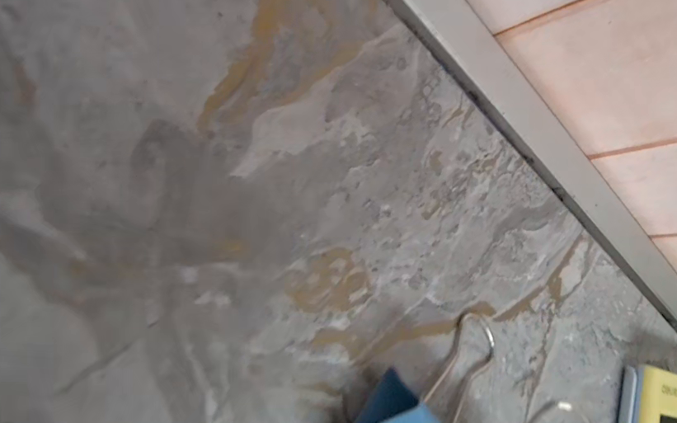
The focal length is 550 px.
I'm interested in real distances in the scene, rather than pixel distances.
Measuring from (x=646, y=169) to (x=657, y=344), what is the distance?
7.5 centimetres

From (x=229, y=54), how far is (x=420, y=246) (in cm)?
7.0

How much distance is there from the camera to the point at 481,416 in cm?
17.1

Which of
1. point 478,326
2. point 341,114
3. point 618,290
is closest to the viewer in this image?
point 341,114

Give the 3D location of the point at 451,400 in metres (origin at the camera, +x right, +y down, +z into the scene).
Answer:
(0.035, 0.053, 0.165)

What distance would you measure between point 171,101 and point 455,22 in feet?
0.318

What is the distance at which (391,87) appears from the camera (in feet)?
0.516

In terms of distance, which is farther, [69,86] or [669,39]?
[669,39]

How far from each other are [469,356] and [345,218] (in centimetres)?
6.0

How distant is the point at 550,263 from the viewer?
0.628 feet

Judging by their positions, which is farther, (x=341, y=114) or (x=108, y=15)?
(x=341, y=114)

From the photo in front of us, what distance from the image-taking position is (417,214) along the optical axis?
0.161 m

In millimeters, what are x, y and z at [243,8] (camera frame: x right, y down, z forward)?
(-20, -45, 137)

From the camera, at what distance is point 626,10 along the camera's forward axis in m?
0.163

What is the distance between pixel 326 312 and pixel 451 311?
43mm

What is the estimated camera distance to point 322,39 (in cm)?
14.7

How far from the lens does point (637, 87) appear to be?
0.611 feet

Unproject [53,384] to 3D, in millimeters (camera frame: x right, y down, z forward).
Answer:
(-50, 29, 117)

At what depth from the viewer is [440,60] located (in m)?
0.172

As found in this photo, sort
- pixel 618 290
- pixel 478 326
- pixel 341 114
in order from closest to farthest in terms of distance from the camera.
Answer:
pixel 341 114 → pixel 478 326 → pixel 618 290

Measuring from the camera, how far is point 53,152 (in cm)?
11.8

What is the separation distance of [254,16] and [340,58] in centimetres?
2.4

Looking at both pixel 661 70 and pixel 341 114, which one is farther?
pixel 661 70
